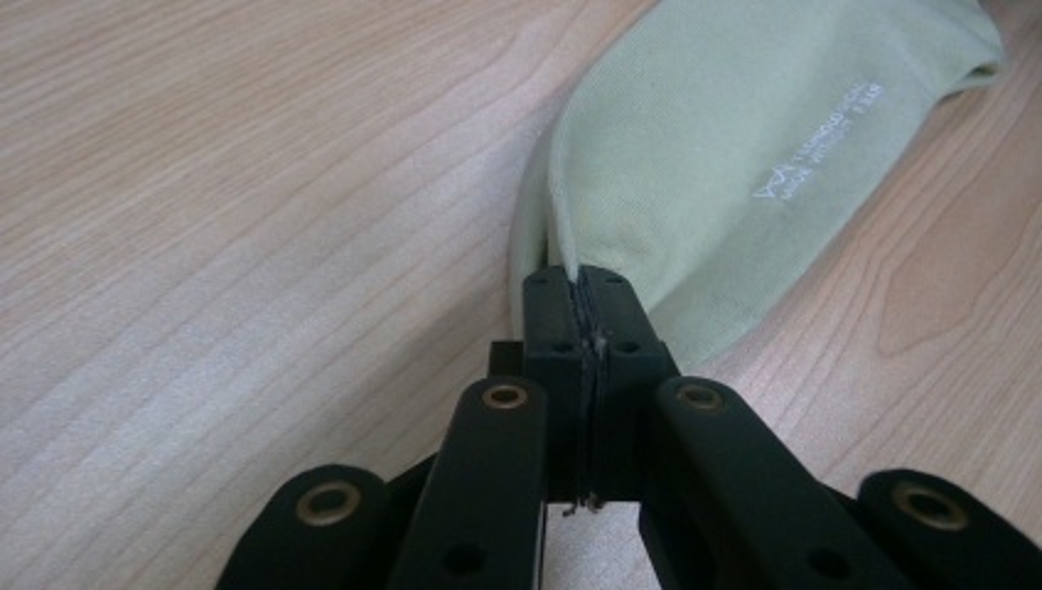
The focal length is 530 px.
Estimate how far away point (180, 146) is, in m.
0.125
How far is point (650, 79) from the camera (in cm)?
13.2
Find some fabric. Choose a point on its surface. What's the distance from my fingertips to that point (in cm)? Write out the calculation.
Where the fingertips would meet: pixel (569, 325), depth ≈ 11.2 cm
Fabric: pixel (723, 158), depth ≈ 12.9 cm
Forward = object depth − fingertip depth = 12.9 − 11.2 = 1.7 cm
Right of the fingertips ≈ 3.9 cm
Down from the fingertips ≈ -4.0 cm
Distance = √(forward² + right² + down²) = √(1.7² + 3.9² + (-4.0)²) = 5.8 cm
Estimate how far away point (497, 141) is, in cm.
13.9
